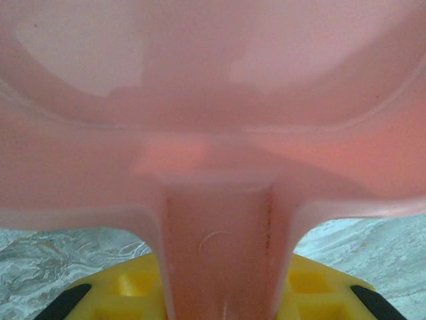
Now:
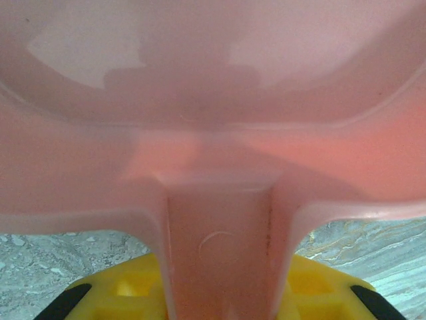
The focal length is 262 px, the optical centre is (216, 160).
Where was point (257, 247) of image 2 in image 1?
moved
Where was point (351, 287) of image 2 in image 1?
on the gripper
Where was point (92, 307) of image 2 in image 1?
on the gripper
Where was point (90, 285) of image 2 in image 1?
on the gripper
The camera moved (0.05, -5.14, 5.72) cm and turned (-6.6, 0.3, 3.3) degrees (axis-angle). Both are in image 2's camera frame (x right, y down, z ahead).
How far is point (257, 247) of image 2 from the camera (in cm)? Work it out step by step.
In image 1: it moved, so can't triangulate
Estimated depth ≈ 6.0 cm
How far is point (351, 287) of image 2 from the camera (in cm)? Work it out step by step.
In image 1: it moves with the camera, so can't triangulate
Estimated depth ≈ 6.2 cm
